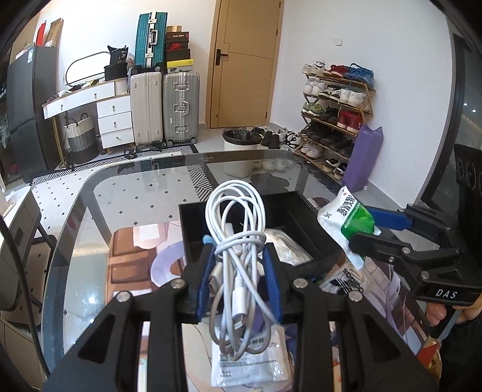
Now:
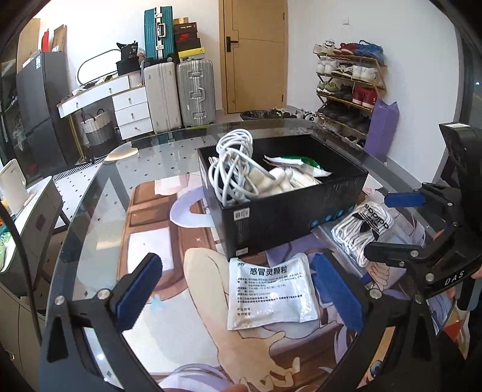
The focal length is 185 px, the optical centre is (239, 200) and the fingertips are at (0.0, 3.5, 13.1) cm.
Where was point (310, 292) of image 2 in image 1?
[283, 358]
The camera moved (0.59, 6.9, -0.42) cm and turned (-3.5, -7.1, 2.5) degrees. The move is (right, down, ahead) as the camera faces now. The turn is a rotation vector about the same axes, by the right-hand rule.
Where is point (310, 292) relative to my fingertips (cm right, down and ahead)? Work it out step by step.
Match in image 1: (283, 358)
Lens distortion: too large to triangulate
Depth ≈ 14.3 cm
Right of the camera ≈ 6.3 cm
Down from the camera ≈ 8.3 cm
From the fingertips = (right, down, depth) - fingertips = (6.3, 8.3, 14.3) - (0.0, 3.5, 13.1) = (6.3, 4.8, 1.2) cm
Between the fingers? no
